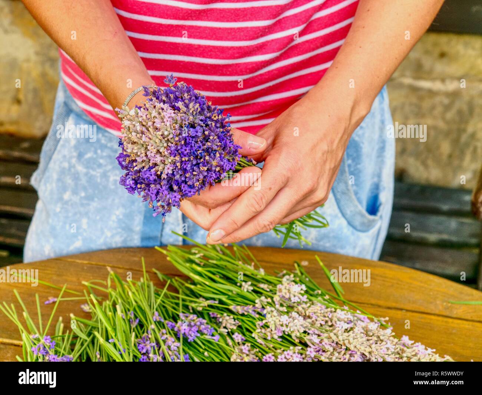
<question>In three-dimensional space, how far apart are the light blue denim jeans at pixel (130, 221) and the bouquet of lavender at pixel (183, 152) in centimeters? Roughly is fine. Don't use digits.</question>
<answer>thirty centimetres</answer>
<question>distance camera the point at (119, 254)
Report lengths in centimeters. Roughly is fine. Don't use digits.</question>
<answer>seventy-nine centimetres</answer>
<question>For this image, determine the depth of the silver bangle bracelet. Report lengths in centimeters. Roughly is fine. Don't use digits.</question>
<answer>sixty-three centimetres</answer>
